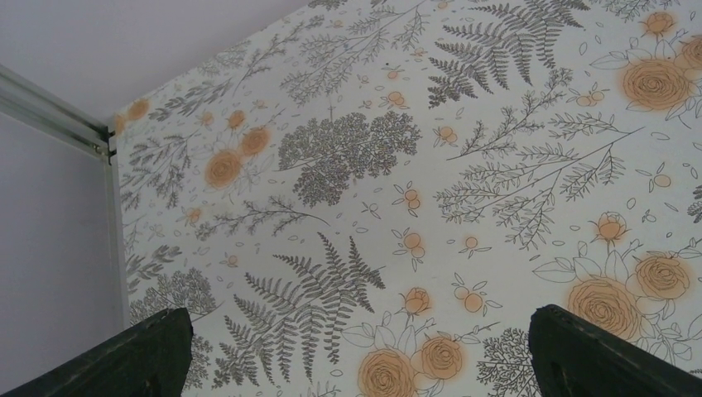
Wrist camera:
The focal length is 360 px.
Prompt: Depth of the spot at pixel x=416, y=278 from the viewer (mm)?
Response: Approx. 262 mm.

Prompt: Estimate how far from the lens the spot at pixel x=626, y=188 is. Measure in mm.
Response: Approx. 243 mm.

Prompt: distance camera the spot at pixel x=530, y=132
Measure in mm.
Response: Approx. 276 mm.

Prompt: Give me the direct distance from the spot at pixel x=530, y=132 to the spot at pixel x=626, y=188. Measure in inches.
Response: Approx. 2.9 in.

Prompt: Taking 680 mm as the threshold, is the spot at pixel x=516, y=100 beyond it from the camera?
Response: No.

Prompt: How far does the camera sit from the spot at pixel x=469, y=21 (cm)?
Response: Approx. 32.8 cm.

